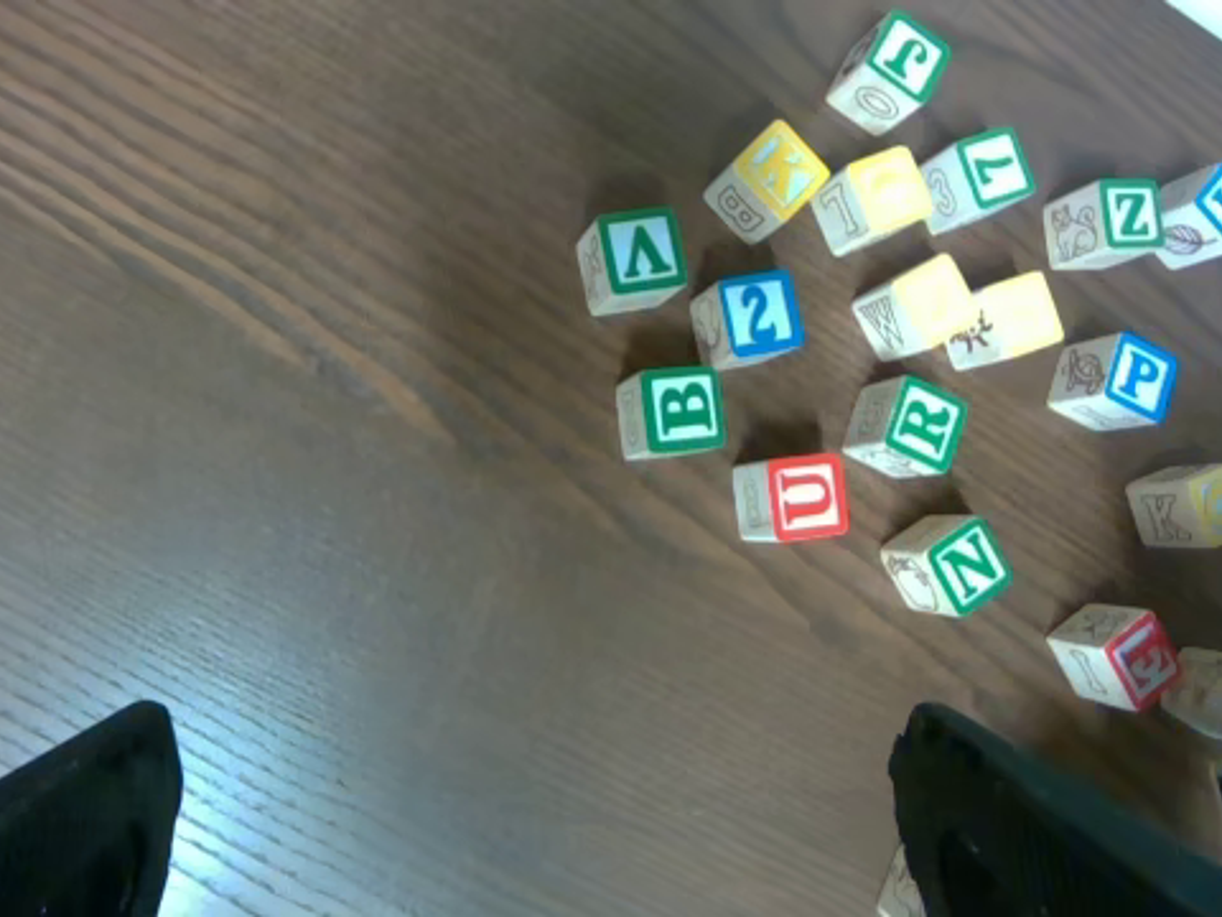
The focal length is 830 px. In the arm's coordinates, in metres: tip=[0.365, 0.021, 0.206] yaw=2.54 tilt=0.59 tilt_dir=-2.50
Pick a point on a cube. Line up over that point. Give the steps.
Cube: pixel (1218, 205)
Where the gripper would land: (403, 609)
Gap right in the picture ≈ 0.338 m
Gap up in the picture ≈ 0.172 m
Picture right, in the arm's axes = (cos(yaw), sin(yaw)) = (cos(2.54), sin(2.54)) = (-0.824, 0.566)
Picture up, in the arm's axes = (-sin(yaw), cos(yaw)) = (-0.566, -0.824)
Move = gap right * picture right + gap up * picture up = 0.338 * (-0.824, 0.566) + 0.172 * (-0.566, -0.824) = (-0.376, 0.050) m
New position = tip + move = (0.365, 0.021) + (-0.376, 0.050) = (-0.011, 0.071) m
Distance to move = sqrt((-0.376)^2 + 0.050^2) = 0.379 m
Lined up before the move (within 0.02 m)? 0.379 >= 0.02, so no
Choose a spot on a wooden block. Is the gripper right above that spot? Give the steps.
Wooden block: pixel (1111, 640)
Where the gripper would land: (403, 609)
Gap right in the picture ≈ 0.276 m
Gap up in the picture ≈ -0.012 m
Picture right, in the arm's axes = (cos(yaw), sin(yaw)) = (cos(2.54), sin(2.54)) = (-0.824, 0.566)
Picture up, in the arm's axes = (-sin(yaw), cos(yaw)) = (-0.566, -0.824)
Move = gap right * picture right + gap up * picture up = 0.276 * (-0.824, 0.566) + (-0.012) * (-0.566, -0.824) = (-0.221, 0.166) m
New position = tip + move = (0.365, 0.021) + (-0.221, 0.166) = (0.144, 0.187) m
Distance to move = sqrt((-0.221)^2 + 0.166^2) = 0.276 m
Lined up (within 0.02 m)? 0.276 >= 0.02, so no
